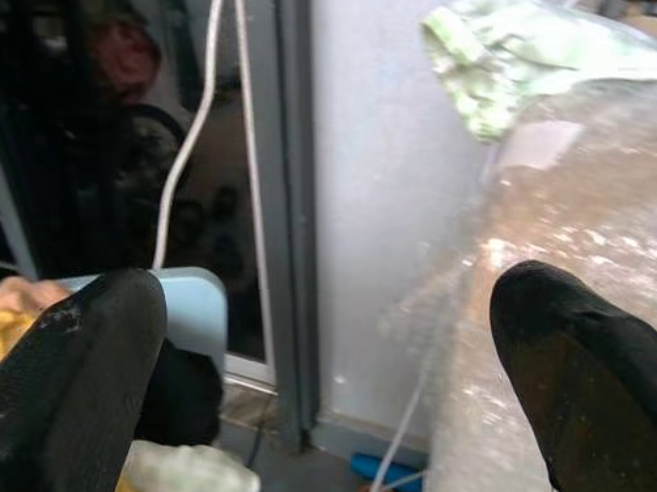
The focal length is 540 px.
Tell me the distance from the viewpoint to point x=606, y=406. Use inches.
About 2.8 in.
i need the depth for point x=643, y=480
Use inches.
About 2.5 in.
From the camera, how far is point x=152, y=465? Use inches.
About 14.8 in.
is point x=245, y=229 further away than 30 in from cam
Yes.
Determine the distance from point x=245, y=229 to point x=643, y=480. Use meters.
About 0.991 m.
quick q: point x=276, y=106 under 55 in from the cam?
Yes.
